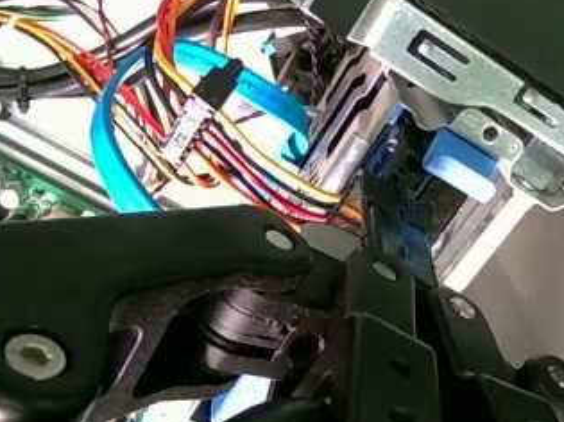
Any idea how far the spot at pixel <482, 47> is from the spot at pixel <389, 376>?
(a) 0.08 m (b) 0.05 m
(a) 0.08 m
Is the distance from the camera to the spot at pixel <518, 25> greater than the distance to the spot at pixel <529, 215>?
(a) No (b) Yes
(a) No
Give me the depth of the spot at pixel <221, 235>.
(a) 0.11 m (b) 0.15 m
(a) 0.11 m
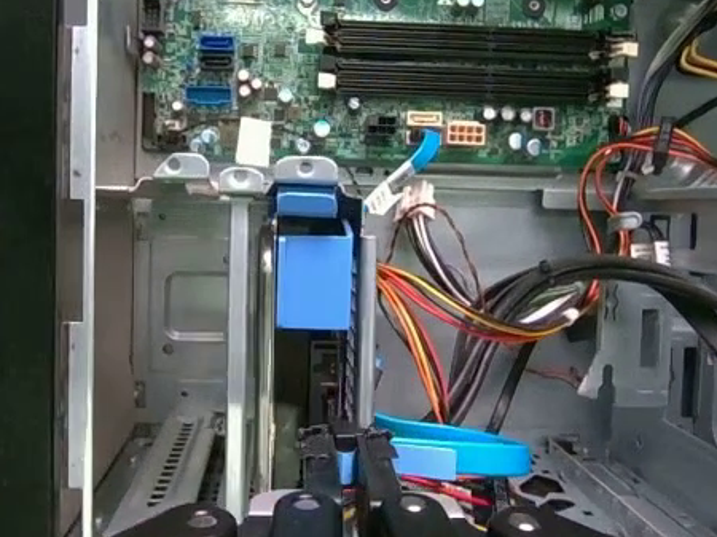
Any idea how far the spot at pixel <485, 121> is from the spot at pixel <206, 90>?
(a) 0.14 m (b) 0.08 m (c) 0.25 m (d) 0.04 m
(a) 0.14 m
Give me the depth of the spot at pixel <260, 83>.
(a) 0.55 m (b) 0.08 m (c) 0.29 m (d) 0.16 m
(c) 0.29 m
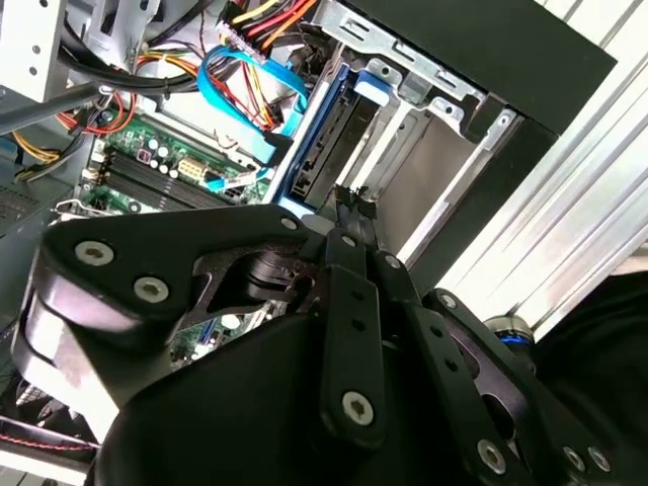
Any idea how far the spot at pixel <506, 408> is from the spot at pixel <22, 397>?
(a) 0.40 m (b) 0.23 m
(a) 0.40 m
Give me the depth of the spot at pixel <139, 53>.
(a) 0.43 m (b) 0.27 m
(b) 0.27 m
